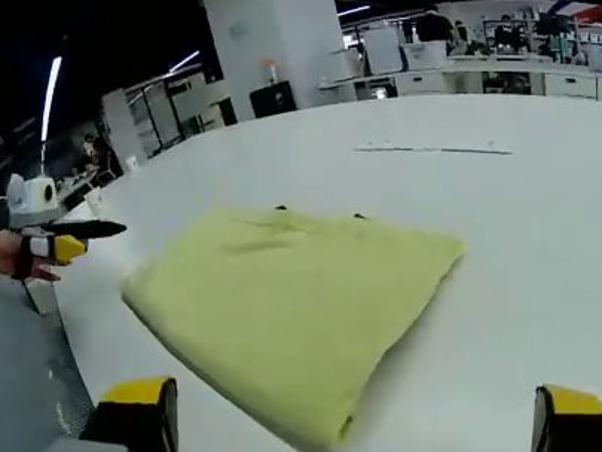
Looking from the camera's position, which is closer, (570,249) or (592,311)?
(592,311)

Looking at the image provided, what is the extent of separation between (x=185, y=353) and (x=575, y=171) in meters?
0.486

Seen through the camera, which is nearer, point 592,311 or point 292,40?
point 592,311

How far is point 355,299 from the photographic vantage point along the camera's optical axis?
224mm

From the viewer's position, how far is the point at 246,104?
3.150 m

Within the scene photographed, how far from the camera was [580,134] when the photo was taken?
38.1cm

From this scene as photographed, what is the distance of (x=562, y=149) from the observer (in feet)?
1.150

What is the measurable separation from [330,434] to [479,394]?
0.084 metres

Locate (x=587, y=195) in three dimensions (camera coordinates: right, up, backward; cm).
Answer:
(31.4, 3.9, -23.8)

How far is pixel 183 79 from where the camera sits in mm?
5225

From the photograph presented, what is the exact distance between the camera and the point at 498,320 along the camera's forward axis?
167mm

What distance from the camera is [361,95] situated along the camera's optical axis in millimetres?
2914

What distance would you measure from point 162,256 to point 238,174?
1.006ft

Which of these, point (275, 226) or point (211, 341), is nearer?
point (211, 341)

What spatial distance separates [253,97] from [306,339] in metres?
2.945

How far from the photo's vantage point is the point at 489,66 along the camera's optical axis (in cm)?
190.6

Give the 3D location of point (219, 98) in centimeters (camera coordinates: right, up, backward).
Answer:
(-103.8, 154.1, -353.4)

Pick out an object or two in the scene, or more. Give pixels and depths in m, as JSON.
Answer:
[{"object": "garment", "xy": [289, 298], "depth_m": 0.251}]
